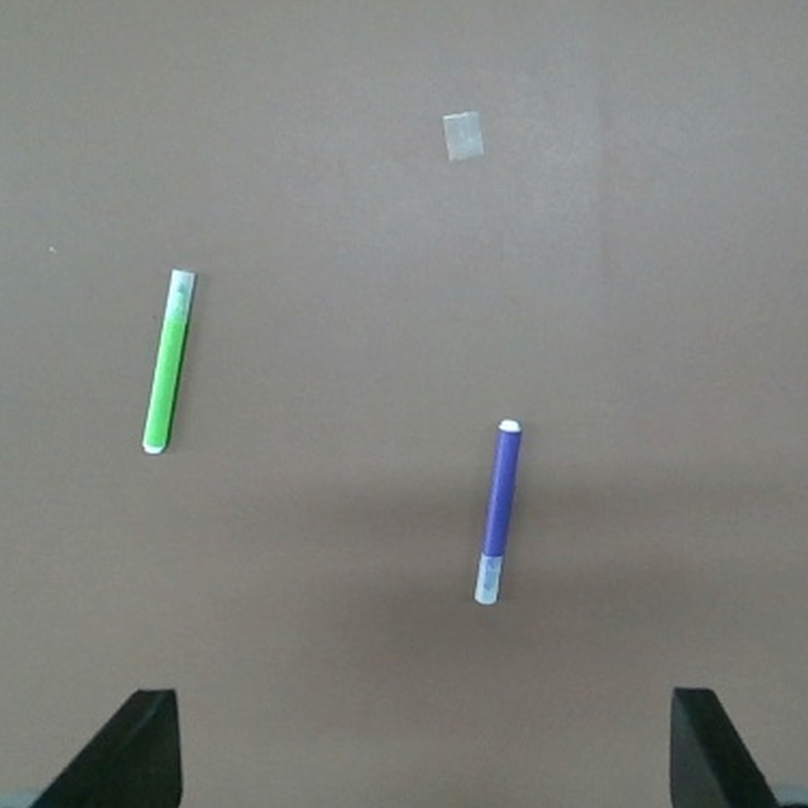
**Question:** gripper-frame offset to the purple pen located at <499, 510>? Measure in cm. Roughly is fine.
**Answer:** 2 to the right; 5 down; 41 forward

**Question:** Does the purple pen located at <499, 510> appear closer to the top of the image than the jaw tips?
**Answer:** yes

